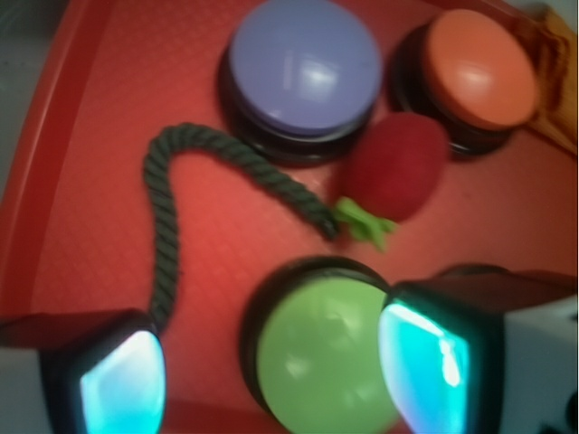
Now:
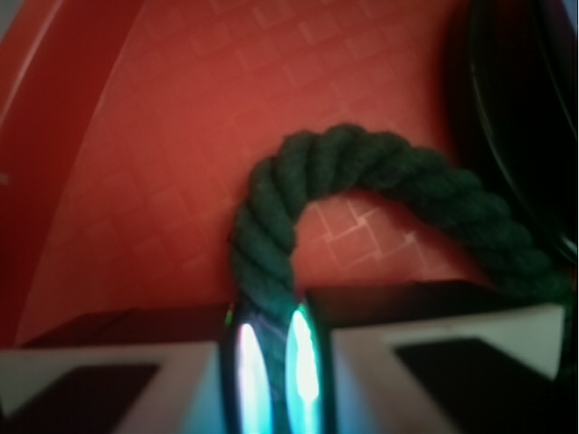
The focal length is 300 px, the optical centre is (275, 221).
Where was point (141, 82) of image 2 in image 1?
[93, 115]
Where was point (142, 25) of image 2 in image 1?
[90, 90]
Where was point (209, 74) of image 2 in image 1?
[121, 108]
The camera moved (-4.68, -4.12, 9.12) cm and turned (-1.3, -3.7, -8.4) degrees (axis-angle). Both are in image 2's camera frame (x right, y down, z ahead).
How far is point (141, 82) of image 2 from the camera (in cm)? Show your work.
In image 1: (93, 115)
Lens distortion: too large to triangulate
Depth ≈ 6.4 cm
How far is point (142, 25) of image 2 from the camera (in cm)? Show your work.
In image 1: (90, 90)
Lens distortion: too large to triangulate
Depth ≈ 6.6 cm
